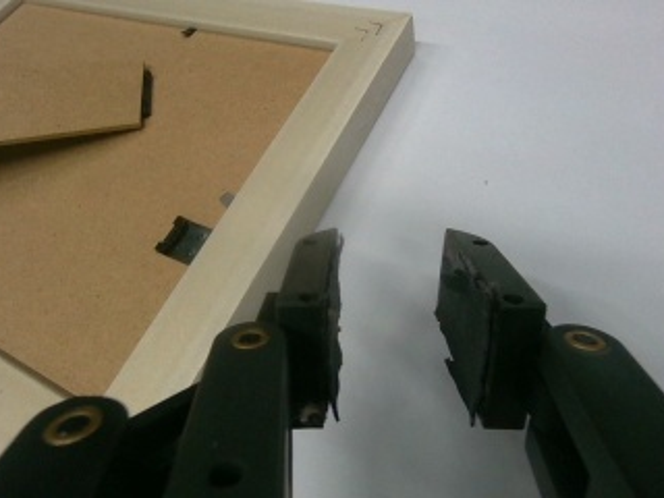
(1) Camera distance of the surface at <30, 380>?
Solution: Looks like 5.3 inches.
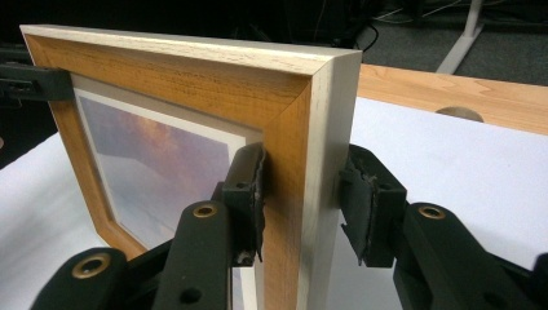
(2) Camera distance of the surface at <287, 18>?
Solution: Looks like 57.4 inches.
